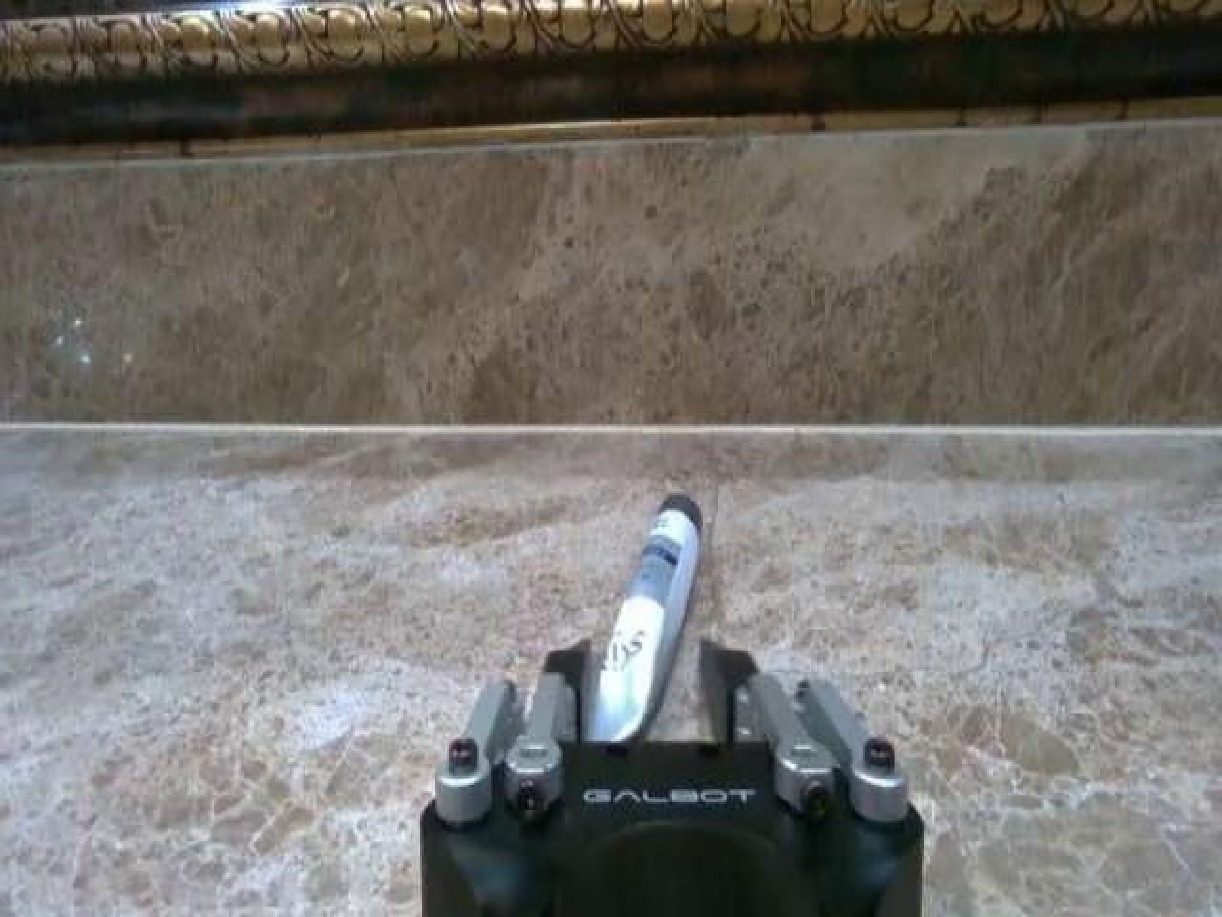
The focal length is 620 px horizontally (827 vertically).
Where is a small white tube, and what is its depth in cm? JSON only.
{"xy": [625, 692], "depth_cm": 19.4}
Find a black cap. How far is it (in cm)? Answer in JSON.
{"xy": [676, 501], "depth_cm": 27.4}
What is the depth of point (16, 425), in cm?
40.1
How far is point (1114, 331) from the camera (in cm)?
33.5
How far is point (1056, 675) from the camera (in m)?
0.217
